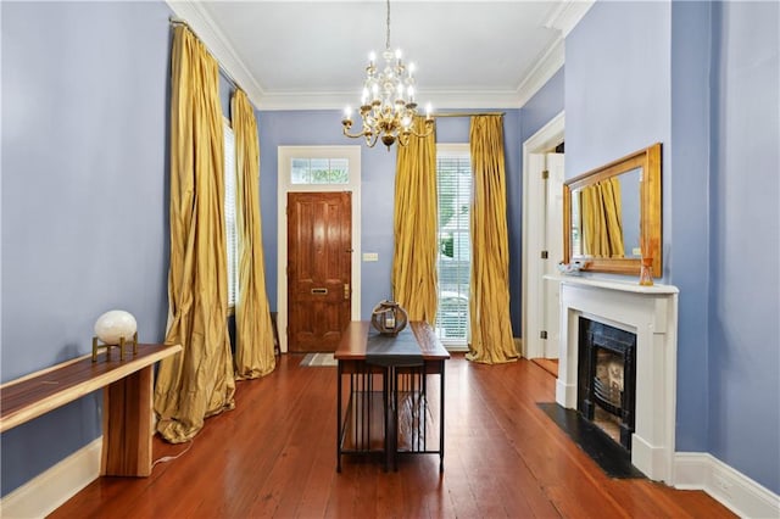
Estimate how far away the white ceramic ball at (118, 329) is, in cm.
194.1
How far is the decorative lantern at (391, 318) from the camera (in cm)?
264.5
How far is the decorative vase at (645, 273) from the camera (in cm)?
216.6
